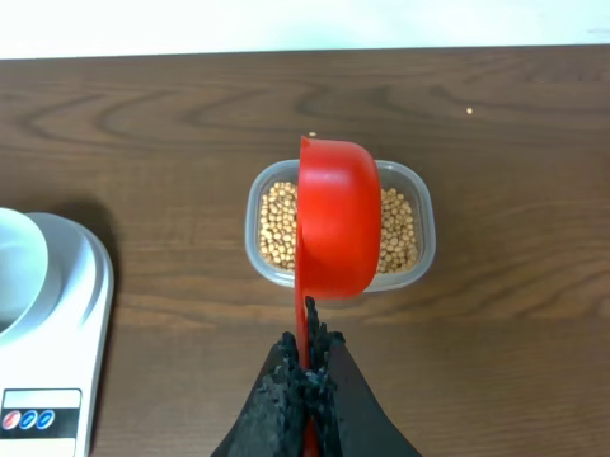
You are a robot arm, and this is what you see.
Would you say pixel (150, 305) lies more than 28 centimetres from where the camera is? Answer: Yes
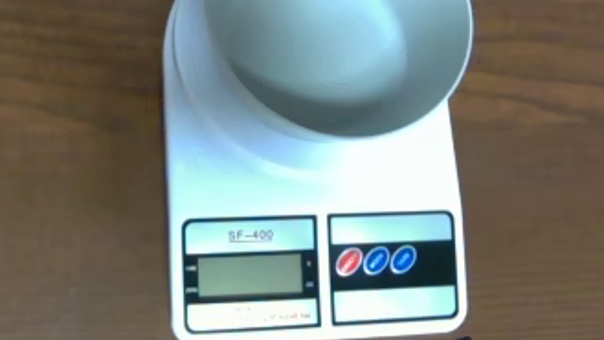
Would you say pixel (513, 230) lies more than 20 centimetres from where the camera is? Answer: Yes
